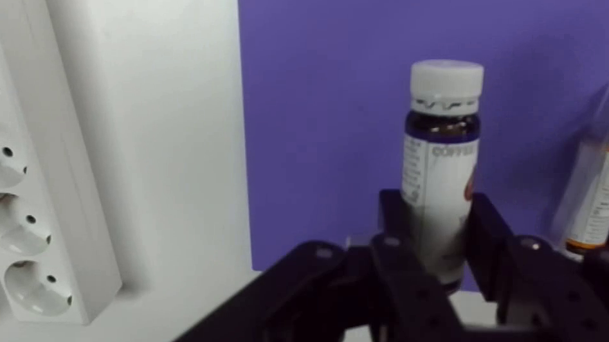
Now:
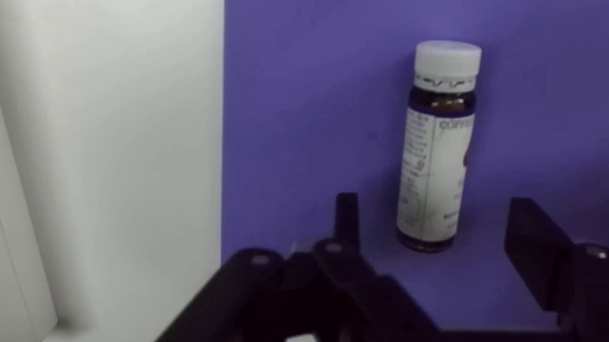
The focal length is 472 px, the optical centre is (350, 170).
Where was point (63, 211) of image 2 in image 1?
[124, 191]
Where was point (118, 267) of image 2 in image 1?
[168, 233]
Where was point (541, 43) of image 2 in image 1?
[474, 25]
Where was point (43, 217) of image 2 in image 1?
[109, 197]
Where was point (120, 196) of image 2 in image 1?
[168, 174]
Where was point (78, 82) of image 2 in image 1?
[133, 87]
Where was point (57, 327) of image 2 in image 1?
[122, 290]
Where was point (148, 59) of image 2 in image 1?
[185, 64]
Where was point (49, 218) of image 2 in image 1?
[113, 197]
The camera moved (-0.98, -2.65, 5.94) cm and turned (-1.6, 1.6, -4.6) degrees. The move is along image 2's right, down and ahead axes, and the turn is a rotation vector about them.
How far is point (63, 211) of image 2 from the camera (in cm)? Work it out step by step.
Same point in image 1: (124, 191)
Lens distortion: small
Without the rotation = (124, 191) rotated by (1.6, -1.6, 4.6) degrees = (107, 159)
Shift in y = 159 − 211 = -52 px
Pixels from centre = 159 − 170 = -11 px
Depth = (focal length × move down − pixels from centre × move ahead) ÷ shift = (472 × (-2.65) − (-11) × 5.94) ÷ (-52) = (-1250.8 − (-65.34)) ÷ (-52) = -1185.46 ÷ (-52) = 22.8 cm
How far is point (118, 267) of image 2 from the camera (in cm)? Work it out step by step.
Same point in image 1: (168, 233)
Lens distortion: small
Without the rotation = (168, 233) rotated by (1.6, -1.6, 4.6) degrees = (149, 205)
Shift in y = 205 − 267 = -62 px
Pixels from centre = 205 − 170 = 35 px
Depth = (focal length × move down − pixels from centre × move ahead) ÷ shift = (472 × (-2.65) − 35 × 5.94) ÷ (-62) = (-1250.8 − 207.9) ÷ (-62) = -1458.7 ÷ (-62) = 23.5 cm
